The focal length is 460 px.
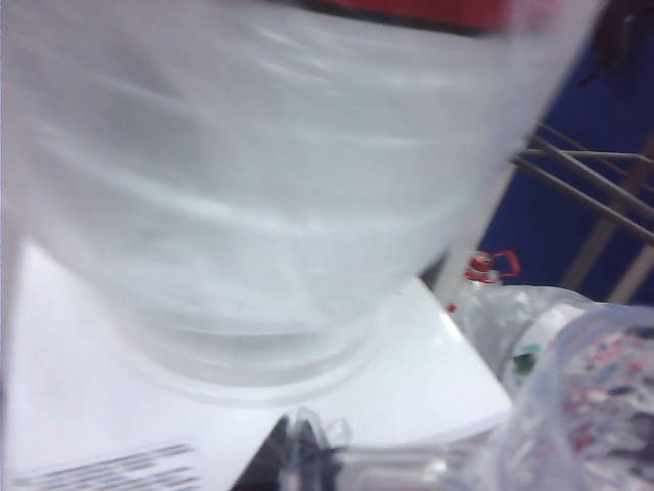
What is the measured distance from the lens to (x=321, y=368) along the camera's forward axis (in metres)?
0.293

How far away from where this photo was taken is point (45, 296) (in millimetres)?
301

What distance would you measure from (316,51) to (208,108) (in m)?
0.036

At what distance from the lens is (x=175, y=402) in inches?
10.24

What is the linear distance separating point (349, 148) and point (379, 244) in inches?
1.95

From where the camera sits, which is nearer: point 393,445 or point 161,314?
point 161,314

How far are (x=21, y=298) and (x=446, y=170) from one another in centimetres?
27.5

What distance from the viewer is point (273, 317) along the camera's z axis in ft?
0.678

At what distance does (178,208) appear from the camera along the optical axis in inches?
6.39

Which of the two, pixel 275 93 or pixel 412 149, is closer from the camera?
pixel 275 93

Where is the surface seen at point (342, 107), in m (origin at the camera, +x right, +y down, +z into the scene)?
(0.002, -0.045, 0.150)

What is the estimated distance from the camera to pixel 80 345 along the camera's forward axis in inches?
10.87

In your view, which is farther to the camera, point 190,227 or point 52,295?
point 52,295

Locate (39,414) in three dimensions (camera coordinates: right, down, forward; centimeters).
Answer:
(-15.2, 8.6, 23.8)

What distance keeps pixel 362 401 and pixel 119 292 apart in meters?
0.161

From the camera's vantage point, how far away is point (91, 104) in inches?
5.66

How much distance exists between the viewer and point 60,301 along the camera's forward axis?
0.982ft
